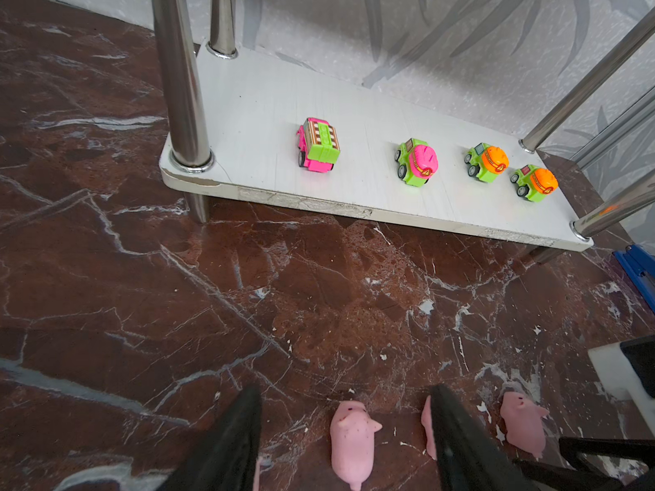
Which one's nearer, pixel 301,363 or pixel 409,342?
Pretty sure it's pixel 301,363.
camera distance: pixel 492,170 less than pixel 328,50? (Y/N)
Y.
how far is pixel 330,94 from pixel 409,342 in real life
Roughly 0.275 m in a straight line.
Depth of pixel 330,94 from the viewer?
0.327 m.
Looking at this photo, what's the depth of pixel 28,118?
I'd say 0.276 m.
Tell me how far into the scene pixel 543,267 sits, measured from the camera.
It's 0.388 m away.
